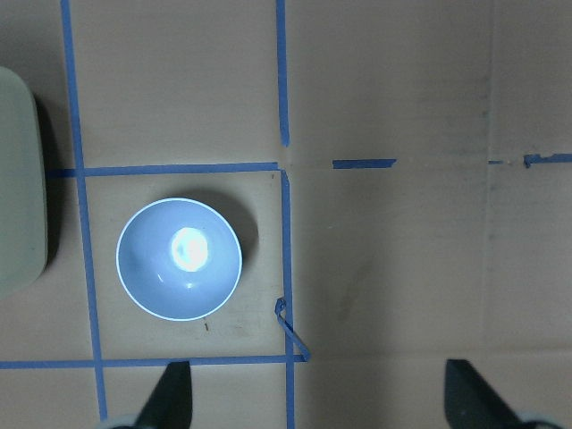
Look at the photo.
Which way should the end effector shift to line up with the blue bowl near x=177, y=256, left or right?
Looks like left.
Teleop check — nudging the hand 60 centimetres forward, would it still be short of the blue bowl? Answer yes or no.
no
